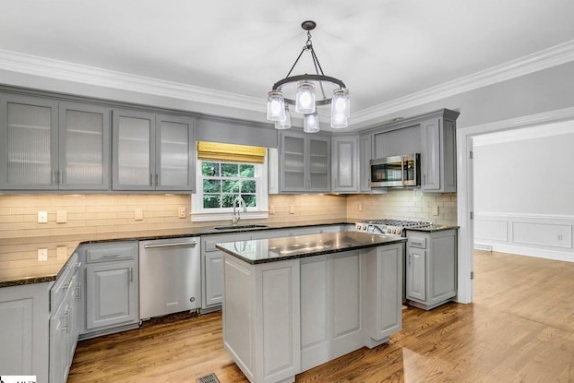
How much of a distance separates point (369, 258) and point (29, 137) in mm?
3255

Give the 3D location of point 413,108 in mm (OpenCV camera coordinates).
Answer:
(1759, -1151, 4255)

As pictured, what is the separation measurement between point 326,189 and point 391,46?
2.40 meters

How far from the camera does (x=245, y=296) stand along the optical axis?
2094mm

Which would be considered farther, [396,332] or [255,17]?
[396,332]

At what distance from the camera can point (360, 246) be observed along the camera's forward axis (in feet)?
7.61

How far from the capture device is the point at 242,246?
235cm

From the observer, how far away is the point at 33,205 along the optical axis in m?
3.02

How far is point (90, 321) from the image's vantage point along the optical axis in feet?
9.13

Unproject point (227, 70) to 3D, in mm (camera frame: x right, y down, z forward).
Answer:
(-649, -1316, 3338)

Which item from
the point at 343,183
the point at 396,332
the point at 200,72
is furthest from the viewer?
the point at 343,183

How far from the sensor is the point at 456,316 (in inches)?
131

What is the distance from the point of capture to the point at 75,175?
3.00 metres

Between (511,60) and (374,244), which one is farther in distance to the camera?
(511,60)

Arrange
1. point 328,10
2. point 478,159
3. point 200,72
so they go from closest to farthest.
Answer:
point 328,10 → point 200,72 → point 478,159

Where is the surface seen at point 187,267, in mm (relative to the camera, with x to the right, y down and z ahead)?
(-1071, 818, 3294)

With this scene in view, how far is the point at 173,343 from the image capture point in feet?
8.96

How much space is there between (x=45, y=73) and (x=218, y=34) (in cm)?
190

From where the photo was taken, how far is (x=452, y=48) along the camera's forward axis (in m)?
2.89

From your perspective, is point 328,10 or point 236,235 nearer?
point 328,10

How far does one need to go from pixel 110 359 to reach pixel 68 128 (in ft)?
7.08

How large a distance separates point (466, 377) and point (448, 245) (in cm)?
178

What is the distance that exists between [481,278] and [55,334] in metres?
5.29
